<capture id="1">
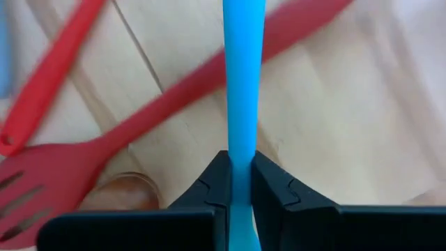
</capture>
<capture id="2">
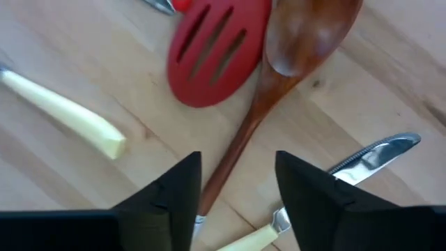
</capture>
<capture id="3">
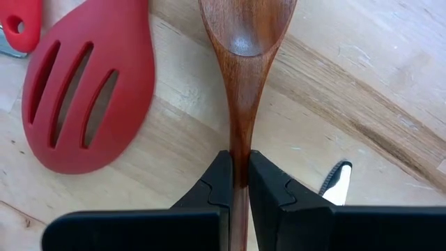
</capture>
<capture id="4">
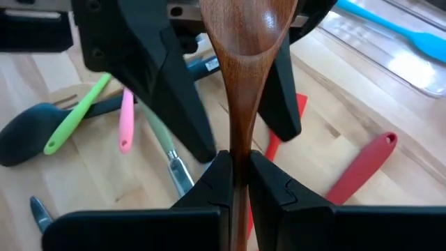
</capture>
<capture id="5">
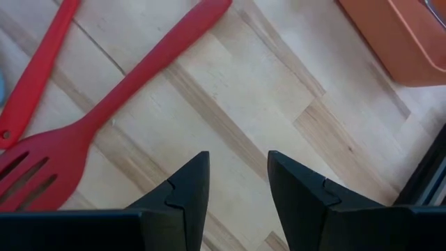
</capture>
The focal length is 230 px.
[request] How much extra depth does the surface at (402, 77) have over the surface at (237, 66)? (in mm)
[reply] Just about 33 millimeters.
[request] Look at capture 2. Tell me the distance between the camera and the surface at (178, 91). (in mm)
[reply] Roughly 148 millimeters from the viewpoint.
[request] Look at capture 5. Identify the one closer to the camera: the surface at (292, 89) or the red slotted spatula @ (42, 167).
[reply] The red slotted spatula @ (42, 167) is the nearer one.
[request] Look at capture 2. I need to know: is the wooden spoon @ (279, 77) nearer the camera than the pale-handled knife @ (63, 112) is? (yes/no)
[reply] yes
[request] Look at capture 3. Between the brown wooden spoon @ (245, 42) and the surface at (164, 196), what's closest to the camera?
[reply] The brown wooden spoon @ (245, 42), by the look of it.
